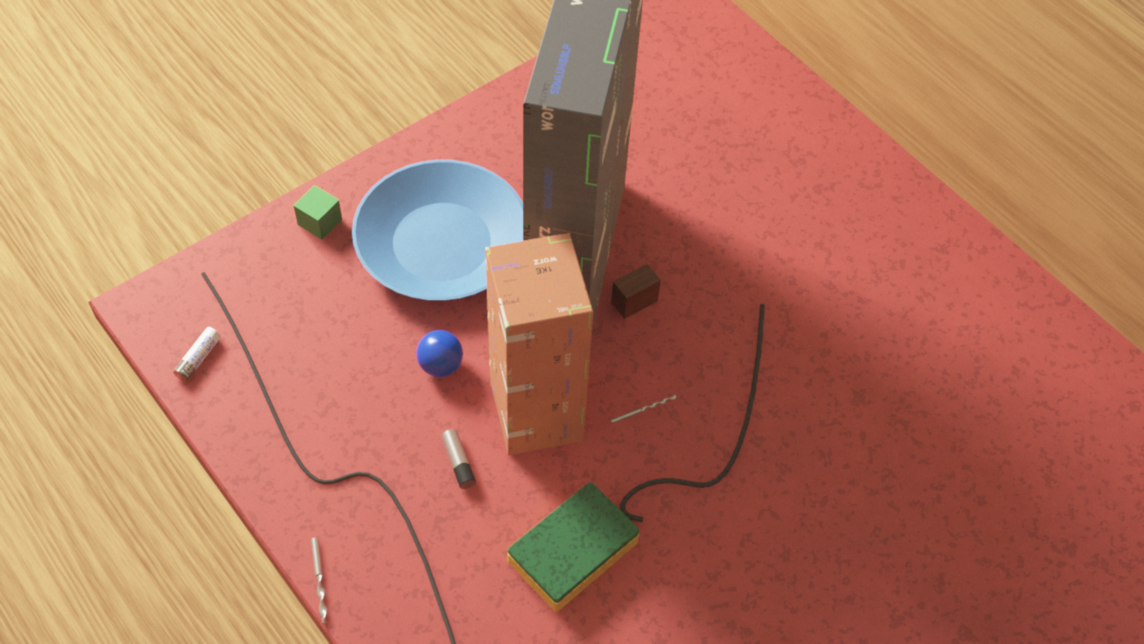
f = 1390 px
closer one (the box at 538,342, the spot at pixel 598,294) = The box at 538,342.
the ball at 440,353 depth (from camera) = 45.9 inches.
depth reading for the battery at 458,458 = 44.8 inches.
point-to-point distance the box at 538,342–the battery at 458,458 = 6.6 inches.
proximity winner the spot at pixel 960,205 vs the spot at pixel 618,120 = The spot at pixel 618,120.
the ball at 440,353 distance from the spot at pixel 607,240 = 7.1 inches.
